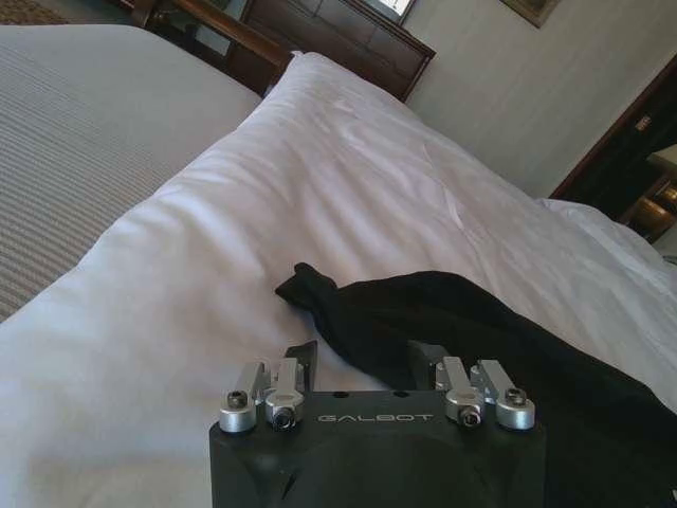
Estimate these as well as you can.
- Tell me the depth offset from point <11, 302> to point <623, 202>.
- approx. 2.93 m
- Tell me the depth offset from point <205, 330> to point <615, 227>.
- approx. 1.32 m
- Tell me the depth offset from point <146, 332> to point <651, 80>.
- approx. 2.90 m
- Quick sanity check: point <533, 135> more than 1.4 m out from the camera? (yes/no)
- yes
- How far is point <146, 332> to point <623, 202>?
- approx. 3.89 m
- What's the 3D distance point <533, 135> to point <205, 330>?
- approx. 3.64 m
